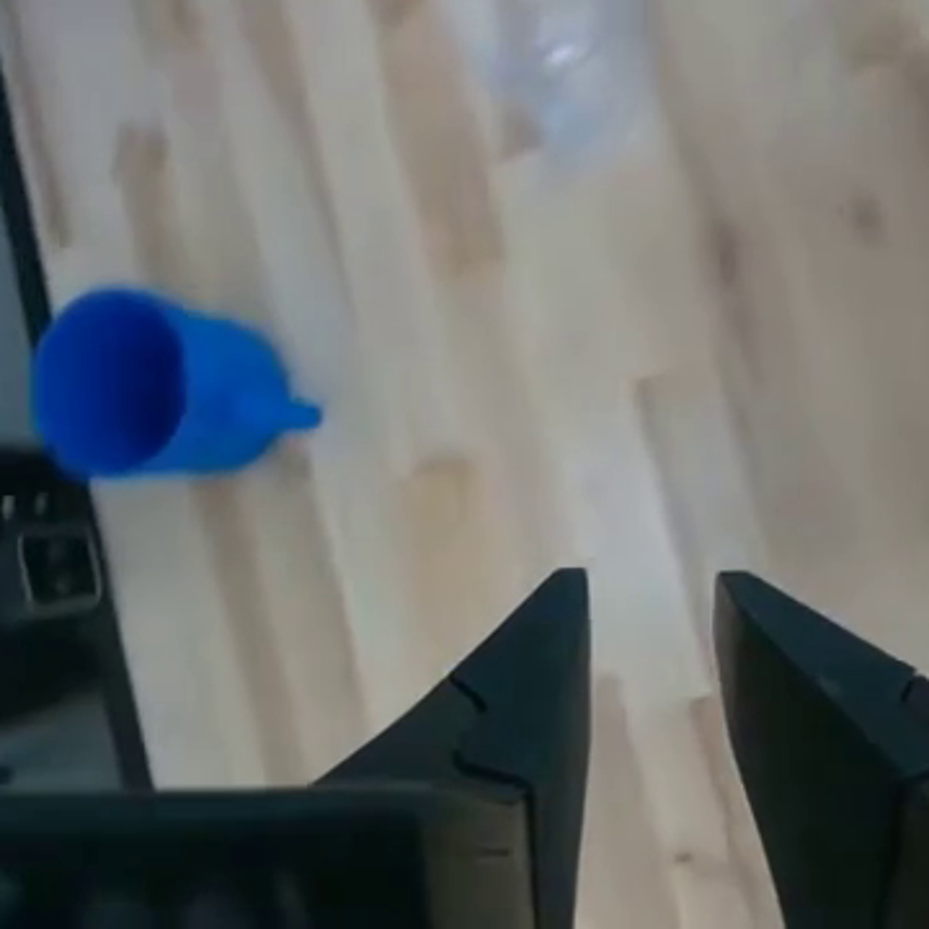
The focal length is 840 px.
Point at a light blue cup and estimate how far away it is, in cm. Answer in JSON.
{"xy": [150, 390], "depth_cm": 44.3}
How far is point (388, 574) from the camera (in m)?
0.44
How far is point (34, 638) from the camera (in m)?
0.47
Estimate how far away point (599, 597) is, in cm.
41.2
